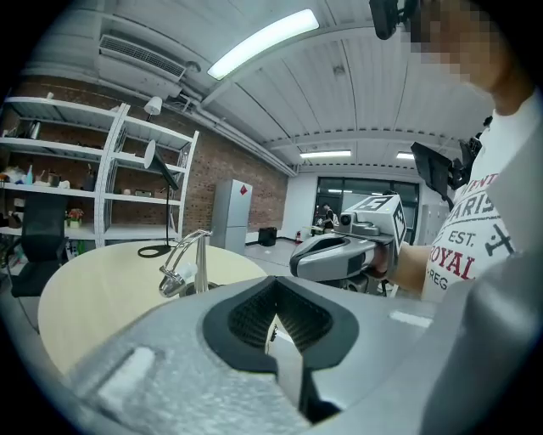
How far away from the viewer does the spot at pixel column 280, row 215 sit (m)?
4.62

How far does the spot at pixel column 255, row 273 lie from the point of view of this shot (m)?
0.62

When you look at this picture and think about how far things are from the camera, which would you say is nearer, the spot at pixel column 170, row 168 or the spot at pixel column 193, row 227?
spot at pixel column 170, row 168

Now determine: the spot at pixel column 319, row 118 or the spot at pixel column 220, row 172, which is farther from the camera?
spot at pixel column 220, row 172

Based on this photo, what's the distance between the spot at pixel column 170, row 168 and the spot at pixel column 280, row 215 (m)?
3.76

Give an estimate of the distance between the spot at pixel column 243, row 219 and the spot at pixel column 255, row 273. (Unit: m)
1.83

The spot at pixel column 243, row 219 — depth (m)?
2.38

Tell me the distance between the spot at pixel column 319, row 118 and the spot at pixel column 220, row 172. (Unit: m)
2.15

